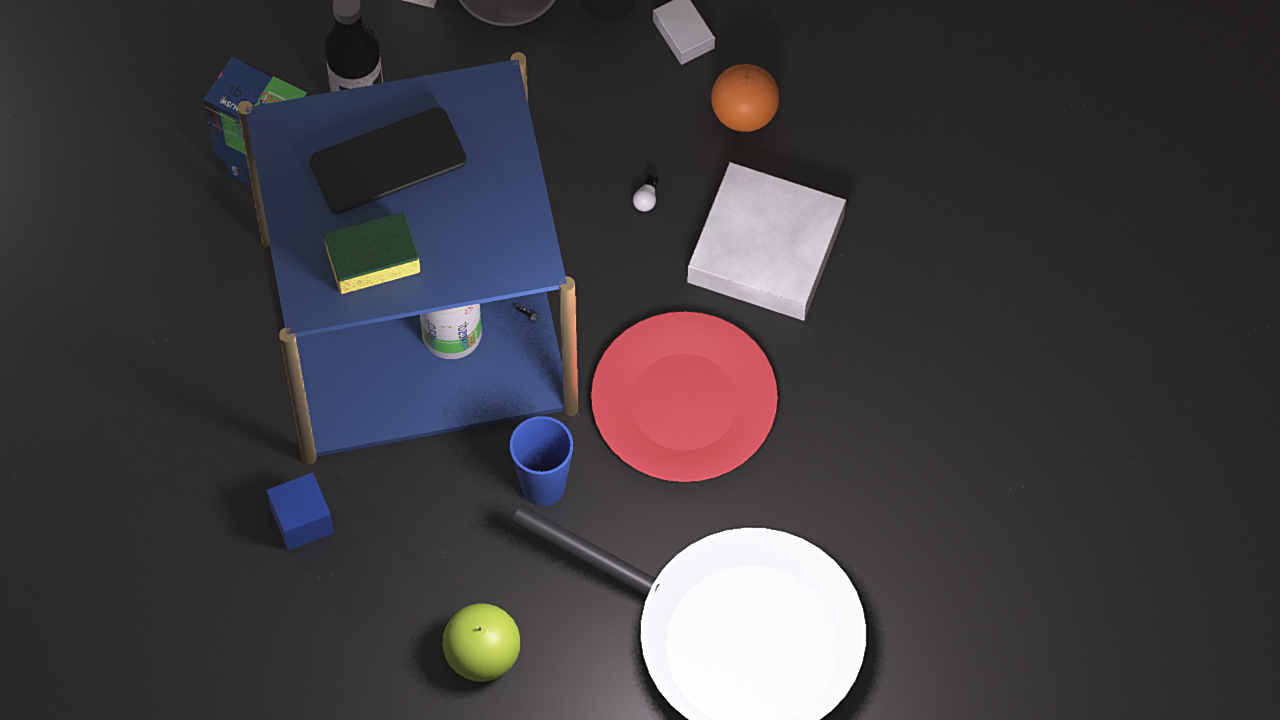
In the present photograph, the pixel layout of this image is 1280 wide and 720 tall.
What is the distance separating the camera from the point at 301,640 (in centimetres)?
442.4

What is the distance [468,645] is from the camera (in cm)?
434.5

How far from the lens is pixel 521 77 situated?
434.4 cm

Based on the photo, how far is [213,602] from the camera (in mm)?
4442

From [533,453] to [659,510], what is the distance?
0.498ft

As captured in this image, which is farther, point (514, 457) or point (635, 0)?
point (635, 0)

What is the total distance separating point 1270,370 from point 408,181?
100.0 centimetres

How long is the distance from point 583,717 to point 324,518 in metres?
0.35

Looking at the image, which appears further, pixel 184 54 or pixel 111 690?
pixel 184 54

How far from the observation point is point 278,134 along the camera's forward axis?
431.5cm

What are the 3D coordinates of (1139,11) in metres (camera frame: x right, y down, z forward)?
(0.577, -0.403, 4.747)

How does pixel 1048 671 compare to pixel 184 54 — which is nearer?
pixel 1048 671

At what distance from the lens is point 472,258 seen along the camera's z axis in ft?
13.96

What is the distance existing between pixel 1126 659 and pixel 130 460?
1.11 m

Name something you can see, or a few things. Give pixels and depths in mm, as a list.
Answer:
- pan [739,622]: 4430 mm
- box [766,241]: 4576 mm

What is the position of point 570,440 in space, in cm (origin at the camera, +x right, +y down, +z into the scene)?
(-7.4, 8.6, 439.9)

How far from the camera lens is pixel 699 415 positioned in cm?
453.1

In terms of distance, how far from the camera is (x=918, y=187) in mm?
4652
